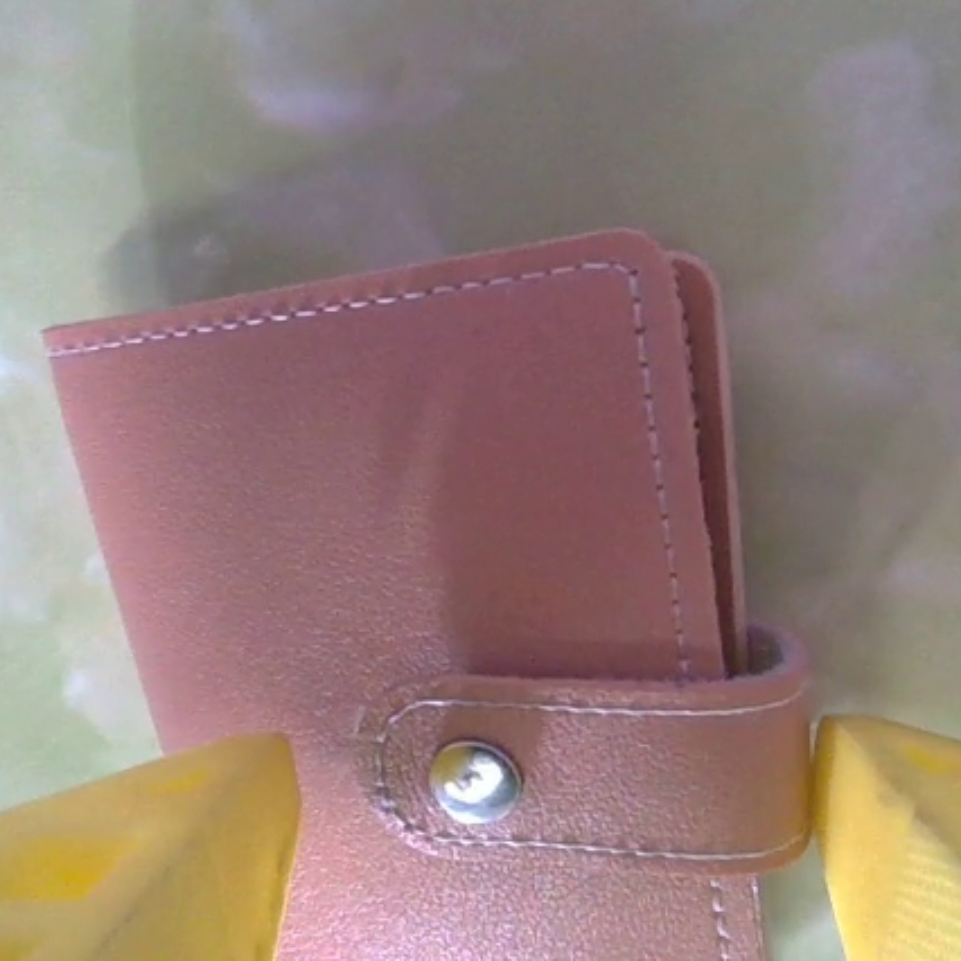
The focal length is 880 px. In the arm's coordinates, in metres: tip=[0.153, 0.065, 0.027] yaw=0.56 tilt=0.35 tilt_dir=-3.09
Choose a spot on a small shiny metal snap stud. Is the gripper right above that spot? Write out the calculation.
Small shiny metal snap stud: at (472, 774)
Going straight down, the gripper lands at: (553, 765)
Gap right in the image ≈ -0.006 m
Gap up in the image ≈ 0.002 m
Image right, in the arm's axes = (cos(yaw), sin(yaw)) = (cos(0.56), sin(0.56)) = (0.847, 0.531)
Image up, in the arm's axes = (-sin(yaw), cos(yaw)) = (-0.531, 0.847)
Move = gap right · image right + gap up · image up = -0.006 · (0.847, 0.531) + 0.002 · (-0.531, 0.847) = (-0.006, -0.001) m
Goal = tip + move = (0.153, 0.065) + (-0.006, -0.001) = (0.147, 0.064) m
Distance to move = √((-0.006)² + (-0.001)²) = 0.006 m
Lined up (within 0.02 m)? 0.006 < 0.02, so yes
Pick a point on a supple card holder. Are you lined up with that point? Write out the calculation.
Supple card holder: at (411, 508)
Going straight down, the gripper lands at: (553, 765)
Gap right in the image ≈ -0.012 m
Gap up in the image ≈ 0.029 m
Image right, in the arm's axes = (cos(yaw), sin(yaw)) = (cos(0.56), sin(0.56)) = (0.847, 0.531)
Image up, in the arm's axes = (-sin(yaw), cos(yaw)) = (-0.531, 0.847)
Move = gap right · image right + gap up · image up = -0.012 · (0.847, 0.531) + 0.029 · (-0.531, 0.847) = (-0.026, 0.018) m
Goal = tip + move = (0.153, 0.065) + (-0.026, 0.018) = (0.127, 0.083) m
Distance to move = √((-0.026)² + 0.018²) = 0.032 m
Lined up (within 0.02 m)? 0.032 ≥ 0.02, so no
